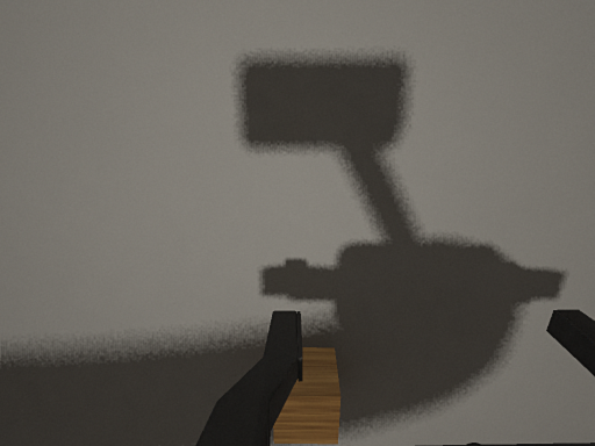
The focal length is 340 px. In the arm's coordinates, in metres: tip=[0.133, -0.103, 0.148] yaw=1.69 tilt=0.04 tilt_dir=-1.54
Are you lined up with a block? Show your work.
Block: pixel (312, 402)
Going straight down, the gripper lands at: (390, 254)
Gap right in the picture ≈ -0.040 m
Gap up in the picture ≈ -0.067 m
Picture right, in the arm's axes = (cos(yaw), sin(yaw)) = (cos(1.69), sin(1.69)) = (-0.119, 0.993)
Picture up, in the arm's axes = (-sin(yaw), cos(yaw)) = (-0.993, -0.119)
Move = gap right · picture right + gap up · picture up = -0.040 · (-0.119, 0.993) + (-0.067) · (-0.993, -0.119) = (0.071, -0.032) m
Target = tip + move = (0.133, -0.103) + (0.071, -0.032) = (0.204, -0.135) m
Length of the move = √(0.071² + (-0.032)²) = 0.078 m
Lined up (within 0.02 m)? 0.078 ≥ 0.02, so no
